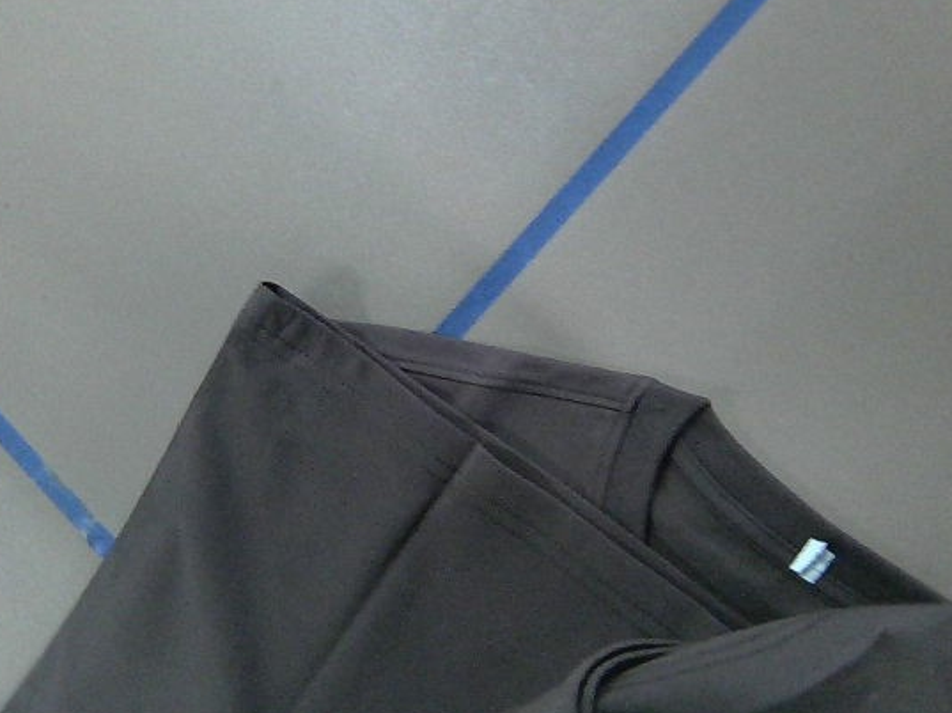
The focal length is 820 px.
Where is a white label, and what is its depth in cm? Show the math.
Pixel: (811, 561)
Edges: (800, 577), (827, 543)
Size in pixels = sqrt((827 - 800)**2 + (577 - 543)**2) = 43 px
True size ~ 1.5 cm
Depth = focal length * true size / size in pixels = 820 * 1.5 / 43 = 28.6 cm
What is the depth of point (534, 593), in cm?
29.7
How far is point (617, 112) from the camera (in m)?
0.298
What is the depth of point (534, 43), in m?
0.305
